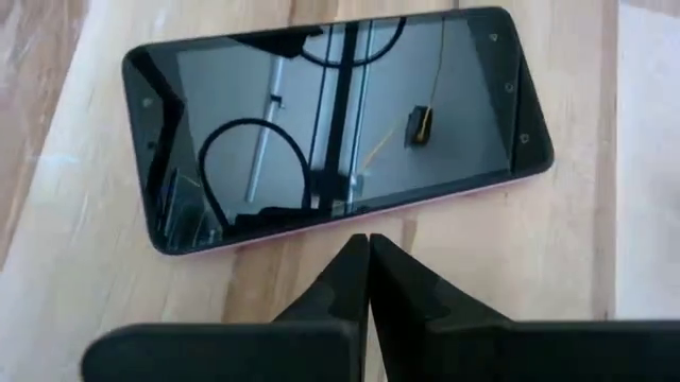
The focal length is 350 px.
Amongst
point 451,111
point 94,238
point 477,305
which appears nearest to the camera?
point 477,305

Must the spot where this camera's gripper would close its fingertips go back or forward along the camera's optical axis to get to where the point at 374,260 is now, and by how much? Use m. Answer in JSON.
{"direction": "back", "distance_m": 0.022}

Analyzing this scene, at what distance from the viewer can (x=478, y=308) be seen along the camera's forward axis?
6.3cm

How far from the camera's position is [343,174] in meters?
0.122

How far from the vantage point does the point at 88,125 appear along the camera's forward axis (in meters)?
0.116

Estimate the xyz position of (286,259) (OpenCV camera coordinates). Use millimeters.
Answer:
(-18, 23, 119)

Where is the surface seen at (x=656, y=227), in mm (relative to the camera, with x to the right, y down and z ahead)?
(135, 15, 146)

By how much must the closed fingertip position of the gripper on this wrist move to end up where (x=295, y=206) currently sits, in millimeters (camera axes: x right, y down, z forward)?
(-25, -14, 10)

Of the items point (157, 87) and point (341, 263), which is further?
point (157, 87)

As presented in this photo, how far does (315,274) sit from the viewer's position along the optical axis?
0.120 m

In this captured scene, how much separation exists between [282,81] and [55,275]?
0.097 m

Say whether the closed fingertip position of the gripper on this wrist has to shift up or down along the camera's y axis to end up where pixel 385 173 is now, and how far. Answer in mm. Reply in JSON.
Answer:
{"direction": "up", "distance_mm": 25}

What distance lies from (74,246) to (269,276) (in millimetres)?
62

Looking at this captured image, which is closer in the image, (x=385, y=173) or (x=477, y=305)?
(x=477, y=305)

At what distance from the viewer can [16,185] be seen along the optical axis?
0.359ft

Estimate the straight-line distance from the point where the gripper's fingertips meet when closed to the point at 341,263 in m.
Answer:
0.030

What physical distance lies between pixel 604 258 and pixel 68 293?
0.196 m

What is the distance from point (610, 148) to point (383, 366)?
5.23 inches

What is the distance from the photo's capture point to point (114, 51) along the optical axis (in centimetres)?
12.1

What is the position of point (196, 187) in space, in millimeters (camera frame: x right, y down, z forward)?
(-48, -2, 115)

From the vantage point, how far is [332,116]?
4.91 inches

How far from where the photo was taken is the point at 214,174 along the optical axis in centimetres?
11.6

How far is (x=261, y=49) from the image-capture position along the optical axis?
124mm

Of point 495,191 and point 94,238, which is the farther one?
point 495,191

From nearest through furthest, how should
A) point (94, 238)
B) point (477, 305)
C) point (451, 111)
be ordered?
1. point (477, 305)
2. point (94, 238)
3. point (451, 111)

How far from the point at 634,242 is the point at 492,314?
12.7 cm

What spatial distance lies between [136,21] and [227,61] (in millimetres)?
37
